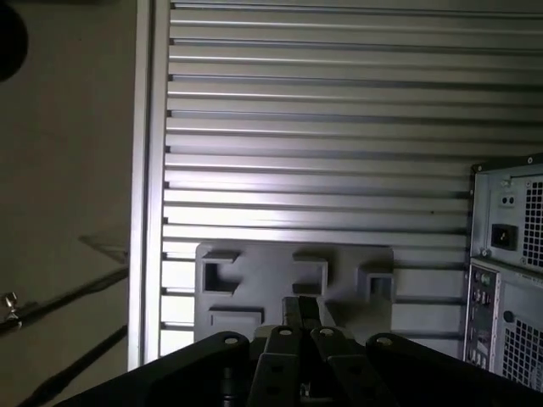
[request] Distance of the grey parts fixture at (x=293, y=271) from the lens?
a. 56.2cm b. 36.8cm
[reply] b. 36.8cm
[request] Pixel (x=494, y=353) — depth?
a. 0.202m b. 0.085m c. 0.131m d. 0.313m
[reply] d. 0.313m
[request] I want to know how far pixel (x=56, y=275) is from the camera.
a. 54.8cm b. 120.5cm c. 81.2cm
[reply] b. 120.5cm
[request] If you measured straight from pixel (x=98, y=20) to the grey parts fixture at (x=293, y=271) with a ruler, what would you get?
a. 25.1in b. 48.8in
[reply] b. 48.8in
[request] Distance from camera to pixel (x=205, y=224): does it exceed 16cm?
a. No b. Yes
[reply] b. Yes
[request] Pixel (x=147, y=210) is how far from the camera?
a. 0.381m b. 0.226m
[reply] a. 0.381m
